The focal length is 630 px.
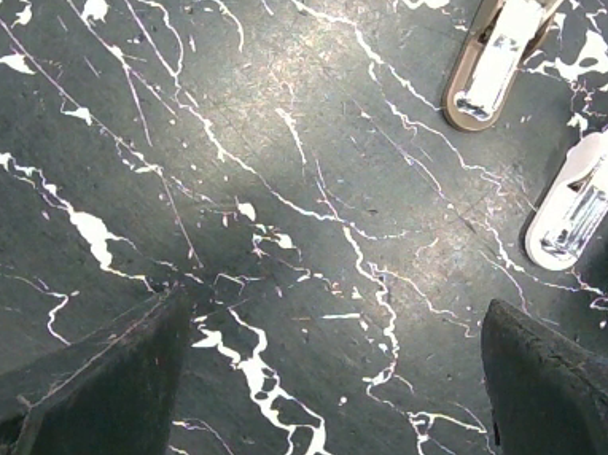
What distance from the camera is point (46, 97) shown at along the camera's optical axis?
27.6 cm

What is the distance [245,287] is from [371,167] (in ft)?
0.263

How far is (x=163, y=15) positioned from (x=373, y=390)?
0.648ft

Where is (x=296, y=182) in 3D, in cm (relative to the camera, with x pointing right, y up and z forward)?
(-0.3, 2.1, 28.8)

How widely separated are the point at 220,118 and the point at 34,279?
0.358 feet

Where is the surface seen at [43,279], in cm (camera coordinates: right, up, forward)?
(-11.5, -2.3, 28.3)

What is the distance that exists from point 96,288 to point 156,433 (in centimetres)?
16.9

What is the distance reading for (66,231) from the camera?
282mm

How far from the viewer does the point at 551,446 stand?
9.6 centimetres

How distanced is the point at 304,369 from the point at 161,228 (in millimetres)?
94

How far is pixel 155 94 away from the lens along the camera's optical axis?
280 mm

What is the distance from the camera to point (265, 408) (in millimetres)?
296

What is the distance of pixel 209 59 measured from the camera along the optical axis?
280mm

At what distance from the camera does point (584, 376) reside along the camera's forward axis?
0.091m

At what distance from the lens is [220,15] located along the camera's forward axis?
0.279m

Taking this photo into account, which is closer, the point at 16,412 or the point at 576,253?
the point at 16,412

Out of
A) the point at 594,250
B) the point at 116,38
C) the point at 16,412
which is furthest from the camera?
the point at 594,250

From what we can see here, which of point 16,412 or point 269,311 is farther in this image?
point 269,311

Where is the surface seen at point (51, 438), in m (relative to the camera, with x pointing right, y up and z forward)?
(-0.033, -0.028, 0.084)

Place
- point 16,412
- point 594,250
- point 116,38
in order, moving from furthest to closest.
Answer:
point 594,250, point 116,38, point 16,412

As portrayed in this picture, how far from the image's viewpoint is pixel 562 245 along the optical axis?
0.286 m

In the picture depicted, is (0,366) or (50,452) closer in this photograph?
(50,452)

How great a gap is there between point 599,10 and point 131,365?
0.281m
